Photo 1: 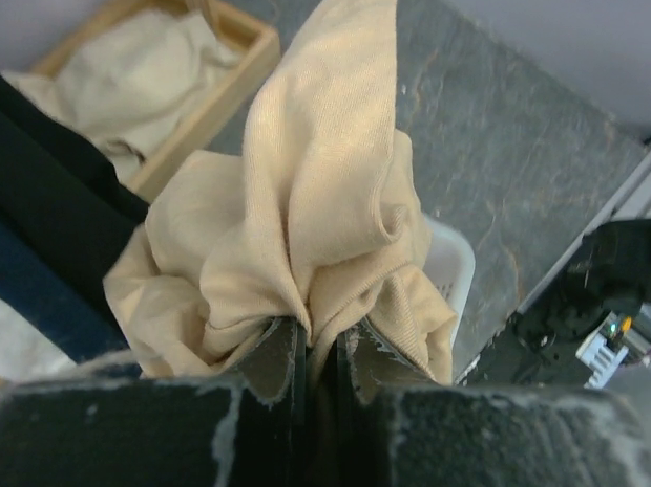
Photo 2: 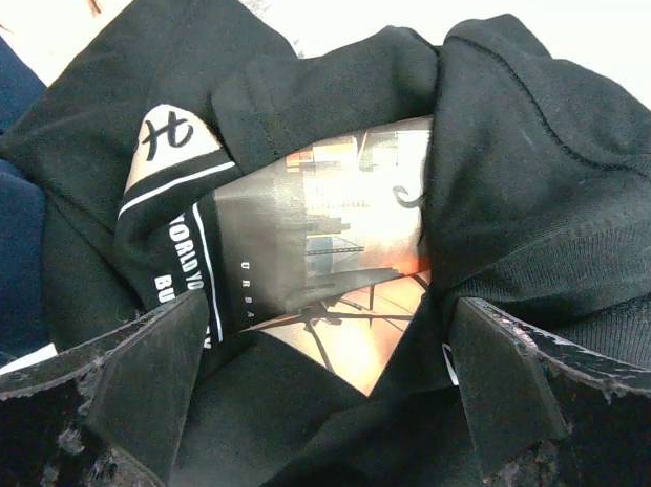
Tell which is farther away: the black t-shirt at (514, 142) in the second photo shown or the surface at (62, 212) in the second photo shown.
The surface at (62, 212) in the second photo shown
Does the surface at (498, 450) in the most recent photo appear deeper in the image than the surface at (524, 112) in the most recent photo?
No
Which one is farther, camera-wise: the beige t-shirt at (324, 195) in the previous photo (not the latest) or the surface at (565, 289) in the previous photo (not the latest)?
The surface at (565, 289) in the previous photo (not the latest)
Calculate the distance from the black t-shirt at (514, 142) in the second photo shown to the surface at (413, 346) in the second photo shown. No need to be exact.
About 79 millimetres
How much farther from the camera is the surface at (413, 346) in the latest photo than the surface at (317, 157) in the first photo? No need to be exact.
39 millimetres
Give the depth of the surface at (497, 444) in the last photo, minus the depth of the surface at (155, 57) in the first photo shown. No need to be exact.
-419 millimetres
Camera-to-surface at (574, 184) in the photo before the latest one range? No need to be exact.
About 563 millimetres
